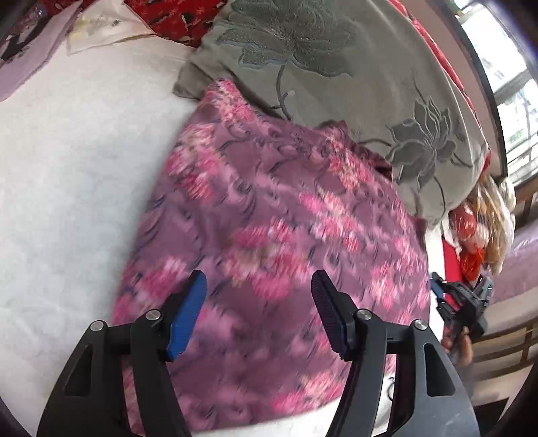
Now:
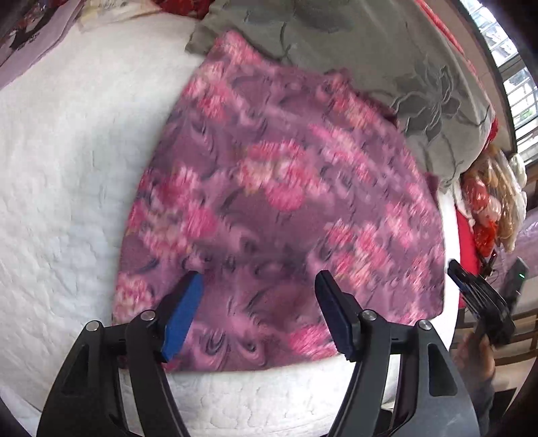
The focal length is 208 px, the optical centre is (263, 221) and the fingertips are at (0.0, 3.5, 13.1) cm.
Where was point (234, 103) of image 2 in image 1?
[222, 177]
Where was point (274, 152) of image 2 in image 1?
[263, 237]
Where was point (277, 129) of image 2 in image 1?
[267, 206]
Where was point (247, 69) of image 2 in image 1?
[238, 129]
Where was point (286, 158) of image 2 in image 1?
[275, 243]
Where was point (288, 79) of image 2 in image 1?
[281, 140]
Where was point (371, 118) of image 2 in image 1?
[365, 176]
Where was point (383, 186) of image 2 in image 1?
[371, 251]
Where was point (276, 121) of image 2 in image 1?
[265, 195]
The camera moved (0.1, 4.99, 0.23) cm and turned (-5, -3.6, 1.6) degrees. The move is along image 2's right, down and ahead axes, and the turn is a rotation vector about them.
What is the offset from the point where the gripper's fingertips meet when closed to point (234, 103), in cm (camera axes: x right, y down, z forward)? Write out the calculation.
In image 1: (222, 177)
Lens distortion: too large to triangulate
Depth: about 14.8 cm
Right of the camera: about -2.3 cm
Down from the camera: about -9.6 cm
From the fingertips = (right, down, depth) - fingertips = (-2.3, -9.6, 14.8) - (0.0, 3.5, 13.1) = (-2.3, -13.1, 1.7) cm
Would the fingertips close on that exact spot? no
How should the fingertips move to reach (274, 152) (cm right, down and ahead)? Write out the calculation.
In image 1: (263, 237)
Lens distortion: small
Corrected for the turn = (263, 237) rotated by (5, 3.6, -1.6) degrees = (276, 219)
Disparity in y = 219 - 152 = 67 px
Pixels from centre = 219 - 221 = -2 px
Depth = (focal length * move down - pixels from centre * move ahead) / disparity = (208 * 4.99 - (-2) * 0.23) / 67 = (1037.92 - (-0.46)) / 67 = 1038.38 / 67 = 15.5 cm
Right of the camera: about 0.9 cm
Down from the camera: about -5.4 cm
From the fingertips = (right, down, depth) - fingertips = (0.9, -5.4, 15.5) - (0.0, 3.5, 13.1) = (0.9, -8.9, 2.4) cm
Would the fingertips close on that exact spot? no
